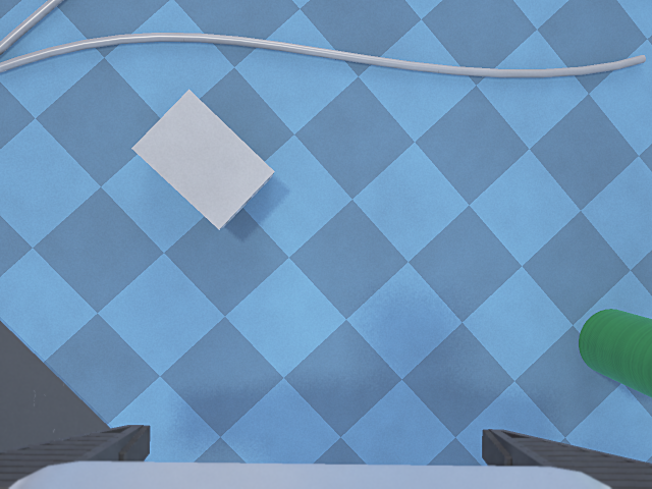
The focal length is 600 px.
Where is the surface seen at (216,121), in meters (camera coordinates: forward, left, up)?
(0.237, 0.043, 0.049)

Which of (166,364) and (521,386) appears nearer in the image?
(166,364)

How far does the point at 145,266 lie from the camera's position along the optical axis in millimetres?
278

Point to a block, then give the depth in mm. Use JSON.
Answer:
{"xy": [204, 160], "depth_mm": 238}

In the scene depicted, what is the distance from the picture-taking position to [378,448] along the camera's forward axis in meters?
0.296

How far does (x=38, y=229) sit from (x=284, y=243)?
112mm

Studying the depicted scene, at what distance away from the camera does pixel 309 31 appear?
0.280 metres

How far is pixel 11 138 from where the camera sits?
0.268 meters

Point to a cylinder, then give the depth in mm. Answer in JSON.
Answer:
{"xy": [619, 347], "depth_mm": 271}

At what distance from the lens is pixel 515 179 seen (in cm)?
29.6

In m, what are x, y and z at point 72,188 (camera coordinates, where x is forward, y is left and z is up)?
(0.272, 0.115, 0.025)

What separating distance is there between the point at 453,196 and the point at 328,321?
0.284 feet

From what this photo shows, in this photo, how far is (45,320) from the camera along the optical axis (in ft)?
0.899

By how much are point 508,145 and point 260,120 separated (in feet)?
0.401

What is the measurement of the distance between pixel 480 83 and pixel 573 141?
5.6 centimetres

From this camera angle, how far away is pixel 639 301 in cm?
30.8

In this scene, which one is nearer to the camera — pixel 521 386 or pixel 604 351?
pixel 604 351

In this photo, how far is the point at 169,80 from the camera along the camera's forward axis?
274 millimetres
